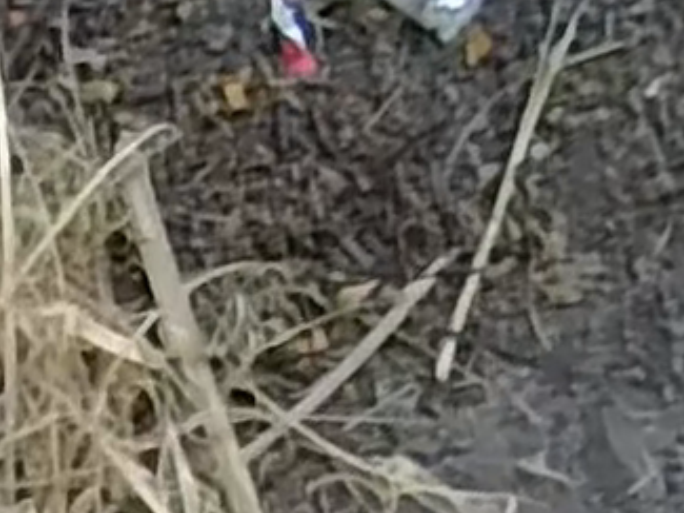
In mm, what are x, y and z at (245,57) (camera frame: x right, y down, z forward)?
(-68, -138, 1061)

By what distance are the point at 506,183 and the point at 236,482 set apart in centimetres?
30.3

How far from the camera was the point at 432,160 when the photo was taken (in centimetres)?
104.9

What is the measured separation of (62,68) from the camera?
1017 mm

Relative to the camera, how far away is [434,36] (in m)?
1.105

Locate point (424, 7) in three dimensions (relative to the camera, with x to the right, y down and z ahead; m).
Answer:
(0.057, -0.177, 1.108)

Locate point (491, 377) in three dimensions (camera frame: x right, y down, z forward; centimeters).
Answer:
(9.4, 7.7, 97.9)

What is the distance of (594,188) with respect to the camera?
3.469 feet

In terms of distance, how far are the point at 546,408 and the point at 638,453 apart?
61 millimetres

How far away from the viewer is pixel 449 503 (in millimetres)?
923

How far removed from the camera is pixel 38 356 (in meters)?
0.860

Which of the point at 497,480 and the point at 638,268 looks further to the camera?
the point at 638,268

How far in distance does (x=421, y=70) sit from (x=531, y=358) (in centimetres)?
23.0

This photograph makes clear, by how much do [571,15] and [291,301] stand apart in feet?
1.051

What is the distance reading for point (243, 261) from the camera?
3.144ft

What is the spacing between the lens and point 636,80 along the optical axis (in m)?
1.104

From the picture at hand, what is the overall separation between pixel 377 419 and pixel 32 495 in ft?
0.757

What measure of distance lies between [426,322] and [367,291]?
0.043 m

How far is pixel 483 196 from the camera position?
3.416ft
